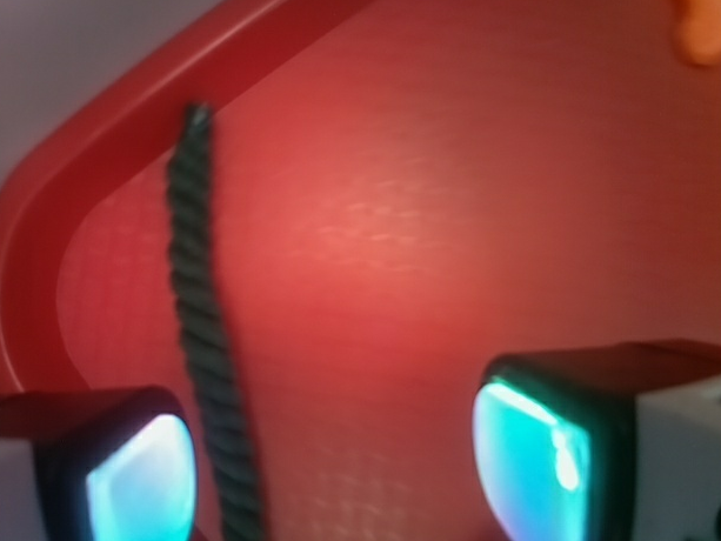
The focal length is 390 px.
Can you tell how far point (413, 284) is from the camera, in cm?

Around 11.7 cm.

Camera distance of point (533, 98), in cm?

Around 12.1 cm.

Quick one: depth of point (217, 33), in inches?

Around 4.2 in.

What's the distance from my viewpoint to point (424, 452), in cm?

Around 11.6 cm.

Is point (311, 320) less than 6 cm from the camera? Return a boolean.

False

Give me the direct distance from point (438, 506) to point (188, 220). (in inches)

Around 4.5 in.

